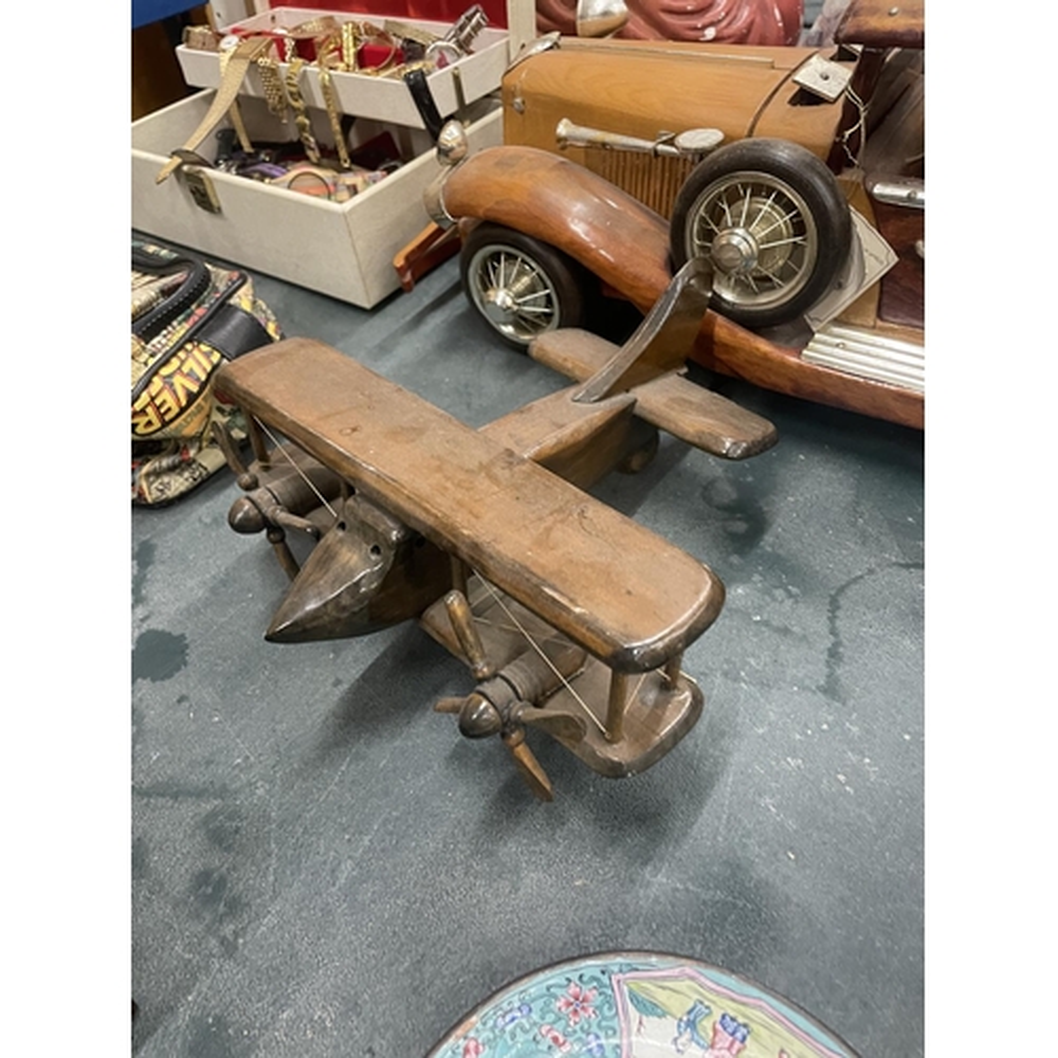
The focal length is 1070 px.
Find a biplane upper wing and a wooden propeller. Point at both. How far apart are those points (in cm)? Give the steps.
Biplane upper wing: pixel (485, 504), depth ≈ 65.1 cm
Wooden propeller: pixel (502, 703), depth ≈ 63.5 cm
Gap across the image ≈ 11.9 cm
Depth gap = 65.1 − 63.5 = 1.6 cm
Total distance = √(gap across the image² + depth gap²) = √(11.9² + 1.6²) = 12.0 cm
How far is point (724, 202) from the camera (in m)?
0.903
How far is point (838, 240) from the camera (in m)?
0.856
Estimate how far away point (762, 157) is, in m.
0.850
